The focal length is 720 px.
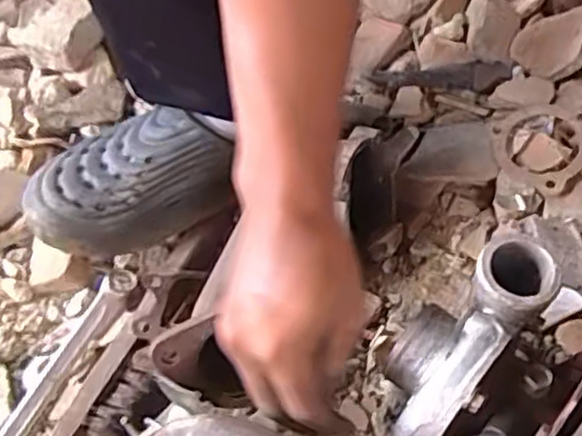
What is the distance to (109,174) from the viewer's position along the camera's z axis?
0.60m

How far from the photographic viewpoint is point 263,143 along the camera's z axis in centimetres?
41.9

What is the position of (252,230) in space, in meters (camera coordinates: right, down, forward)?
(-0.021, 0.009, 0.443)

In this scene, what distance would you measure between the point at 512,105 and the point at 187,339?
358mm

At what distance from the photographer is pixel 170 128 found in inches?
23.26

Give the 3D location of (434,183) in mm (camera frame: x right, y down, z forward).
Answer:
(128, -29, 634)

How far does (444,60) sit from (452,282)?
0.23m

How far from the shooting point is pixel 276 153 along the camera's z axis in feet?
1.35

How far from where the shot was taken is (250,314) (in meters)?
0.42

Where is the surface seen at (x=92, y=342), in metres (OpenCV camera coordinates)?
(-0.157, 0.103, 0.605)

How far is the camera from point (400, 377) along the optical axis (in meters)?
0.44

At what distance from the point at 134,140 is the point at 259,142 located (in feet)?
0.71

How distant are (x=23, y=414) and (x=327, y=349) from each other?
0.28 m

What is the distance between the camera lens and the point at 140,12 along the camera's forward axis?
20.49 inches

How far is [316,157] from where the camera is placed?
409mm

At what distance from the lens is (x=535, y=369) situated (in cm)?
40.6
